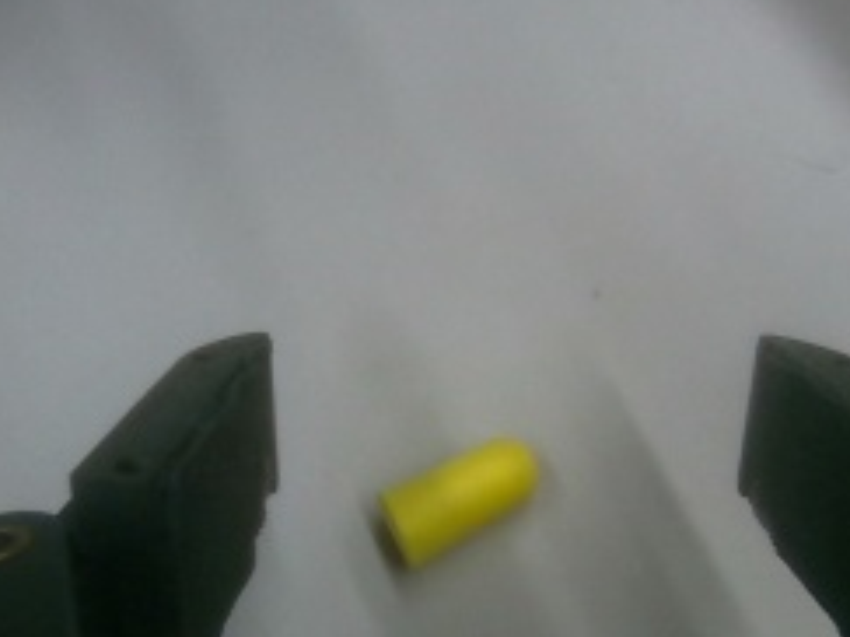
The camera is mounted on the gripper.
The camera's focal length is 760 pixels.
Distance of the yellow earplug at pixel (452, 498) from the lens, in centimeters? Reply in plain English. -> From the lens, the yellow earplug at pixel (452, 498) is about 11.1 cm away.
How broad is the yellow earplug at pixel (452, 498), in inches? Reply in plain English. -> Edge to edge, the yellow earplug at pixel (452, 498) spans 0.4 in.
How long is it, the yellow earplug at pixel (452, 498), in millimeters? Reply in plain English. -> The maximum extent of the yellow earplug at pixel (452, 498) is roughly 24 mm.
